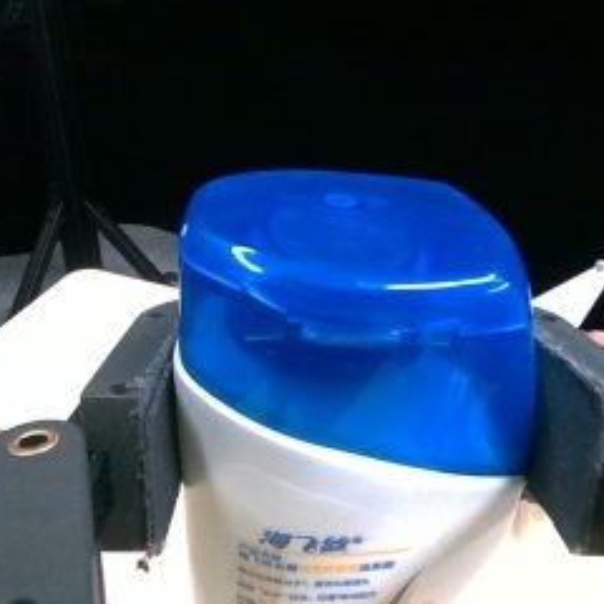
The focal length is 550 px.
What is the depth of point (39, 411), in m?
0.426
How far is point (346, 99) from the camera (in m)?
0.956
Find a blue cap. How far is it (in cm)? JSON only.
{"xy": [353, 325], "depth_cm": 6.6}
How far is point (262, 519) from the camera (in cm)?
7.5
